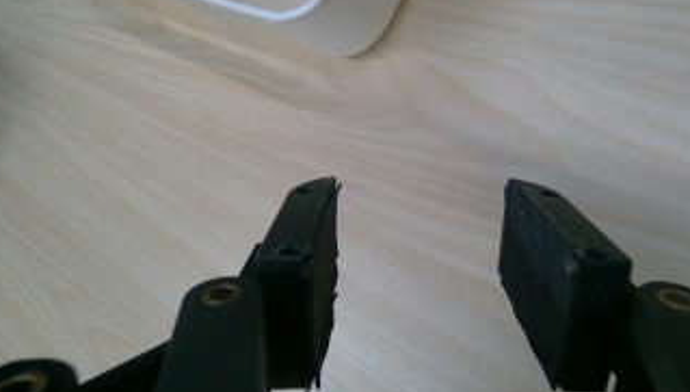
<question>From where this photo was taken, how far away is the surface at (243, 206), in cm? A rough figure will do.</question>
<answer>23 centimeters</answer>
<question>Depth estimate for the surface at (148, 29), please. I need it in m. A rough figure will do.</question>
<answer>0.29 meters</answer>
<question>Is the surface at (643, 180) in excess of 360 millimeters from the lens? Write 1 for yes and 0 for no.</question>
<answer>0</answer>
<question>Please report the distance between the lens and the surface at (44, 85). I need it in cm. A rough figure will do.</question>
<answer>34 centimeters</answer>
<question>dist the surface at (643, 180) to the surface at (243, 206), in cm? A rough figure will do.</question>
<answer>17 centimeters</answer>
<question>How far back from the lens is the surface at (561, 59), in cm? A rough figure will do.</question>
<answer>17 centimeters</answer>
